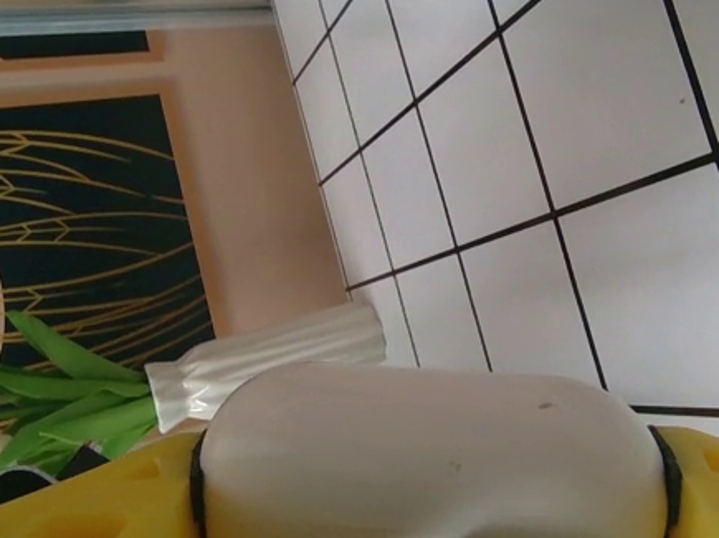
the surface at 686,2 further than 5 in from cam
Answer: yes
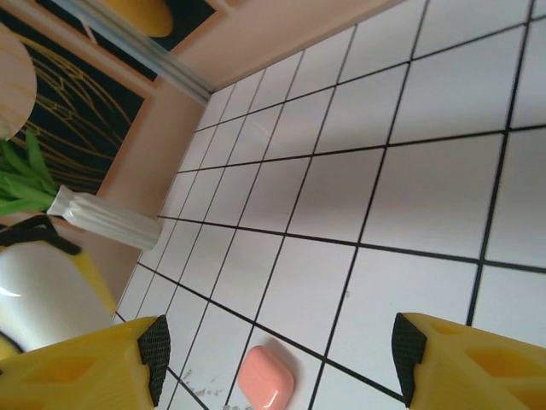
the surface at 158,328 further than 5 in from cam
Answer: no
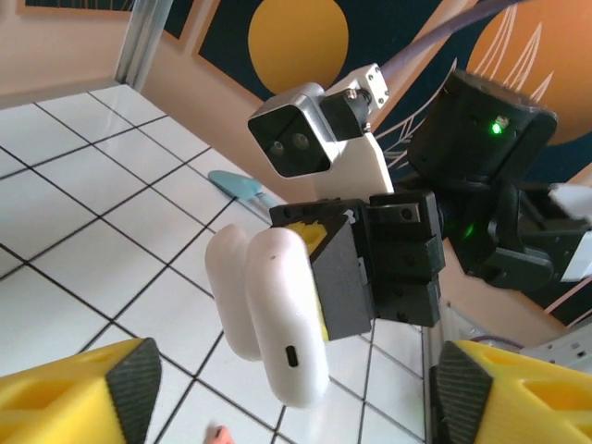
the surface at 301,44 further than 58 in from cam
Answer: no
